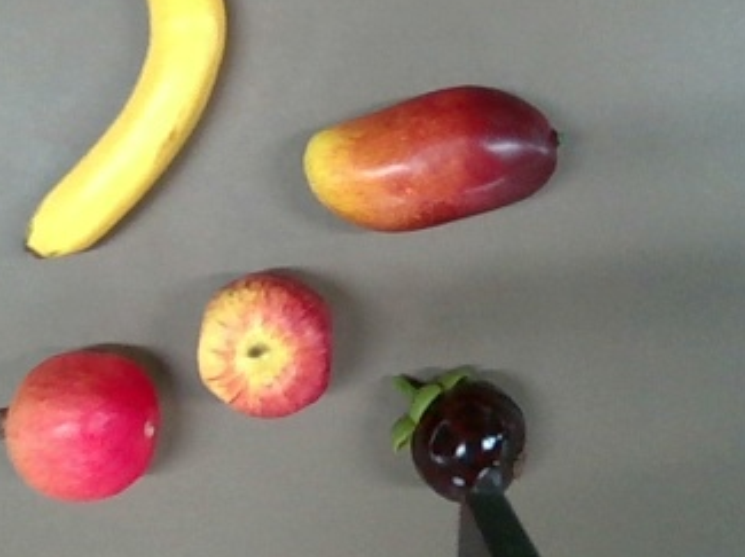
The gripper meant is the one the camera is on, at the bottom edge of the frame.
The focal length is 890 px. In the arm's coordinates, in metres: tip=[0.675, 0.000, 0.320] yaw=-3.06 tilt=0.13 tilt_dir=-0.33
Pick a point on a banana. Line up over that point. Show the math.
Banana: at (143, 88)
Where the gripper would land: (299, 311)
Error right in the picture ≈ -0.079 m
Error up in the picture ≈ 0.112 m
Picture right, in the arm's axes = (cos(yaw), sin(yaw)) = (cos(-3.06), sin(-3.06)) = (-0.997, -0.082)
Picture up, in the arm's axes = (-sin(yaw), cos(yaw)) = (0.082, -0.997)
Move = error right * picture right + error up * picture up = -0.079 * (-0.997, -0.082) + 0.112 * (0.082, -0.997) = (0.088, -0.105) m
New position = tip + move = (0.675, 0.000) + (0.088, -0.105) = (0.763, -0.105) m
Distance to move = sqrt(0.088^2 + (-0.105)^2) = 0.137 m
Lined up already (within 0.02 m)? 0.137 >= 0.02, so no
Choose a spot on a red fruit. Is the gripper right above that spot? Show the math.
Red fruit: at (81, 427)
Where the gripper would land: (299, 311)
Error right in the picture ≈ -0.108 m
Error up in the picture ≈ -0.056 m
Picture right, in the arm's axes = (cos(yaw), sin(yaw)) = (cos(-3.06), sin(-3.06)) = (-0.997, -0.082)
Picture up, in the arm's axes = (-sin(yaw), cos(yaw)) = (0.082, -0.997)
Move = error right * picture right + error up * picture up = -0.108 * (-0.997, -0.082) + (-0.056) * (0.082, -0.997) = (0.103, 0.065) m
New position = tip + move = (0.675, 0.000) + (0.103, 0.065) = (0.778, 0.065) m
Distance to move = sqrt(0.103^2 + 0.065^2) = 0.122 m
Lined up (within 0.02 m)? 0.122 >= 0.02, so no
